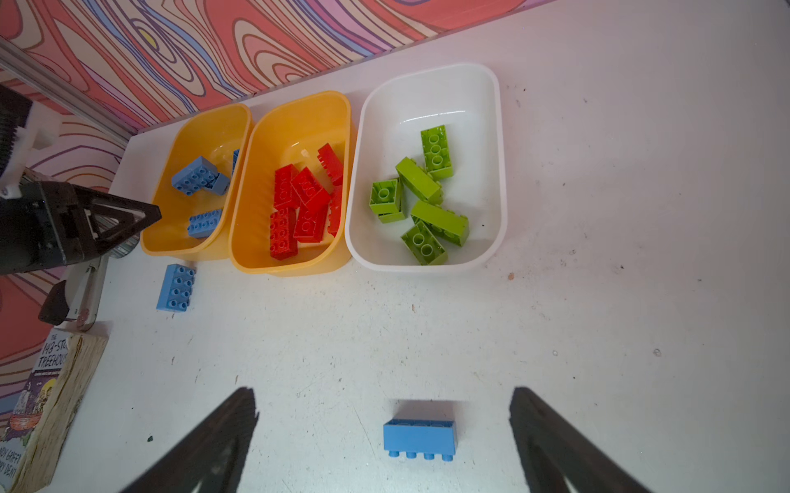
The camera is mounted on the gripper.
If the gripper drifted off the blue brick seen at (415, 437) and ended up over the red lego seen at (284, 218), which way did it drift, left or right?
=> left
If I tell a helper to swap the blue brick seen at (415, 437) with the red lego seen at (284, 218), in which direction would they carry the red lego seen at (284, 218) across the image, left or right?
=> right
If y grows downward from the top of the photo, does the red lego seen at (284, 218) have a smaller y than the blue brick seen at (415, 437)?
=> yes
